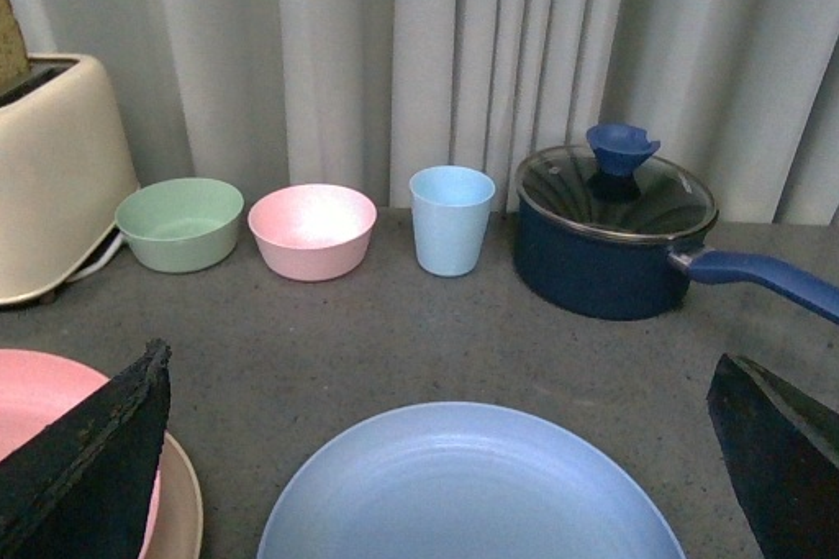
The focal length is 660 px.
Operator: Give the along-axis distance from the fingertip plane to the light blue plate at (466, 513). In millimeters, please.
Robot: I'd say 168 mm.
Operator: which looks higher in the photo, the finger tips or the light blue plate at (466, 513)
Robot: In the photo, the finger tips appear higher than the light blue plate at (466, 513).
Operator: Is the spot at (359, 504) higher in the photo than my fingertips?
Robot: No.
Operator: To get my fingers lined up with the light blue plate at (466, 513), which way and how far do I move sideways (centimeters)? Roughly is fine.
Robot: Approximately 4 cm right.
